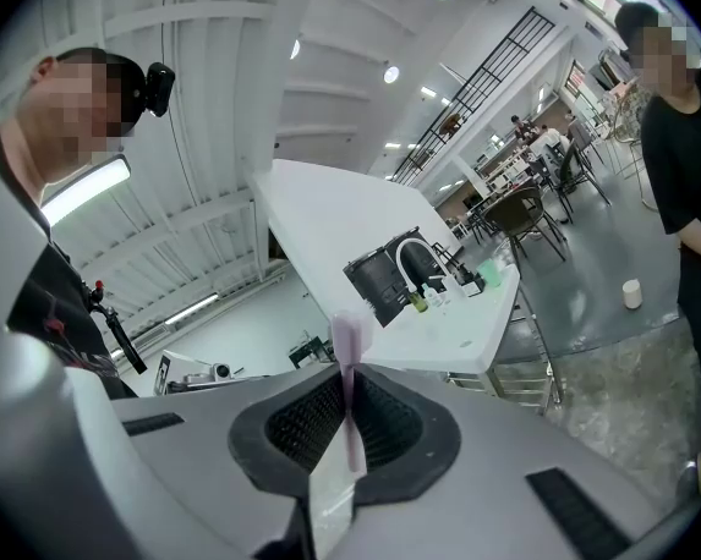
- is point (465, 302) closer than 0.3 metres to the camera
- no
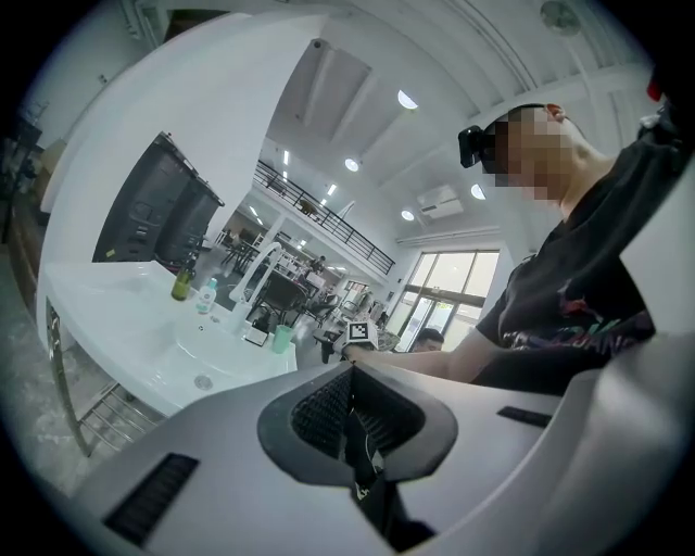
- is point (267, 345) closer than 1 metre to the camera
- yes
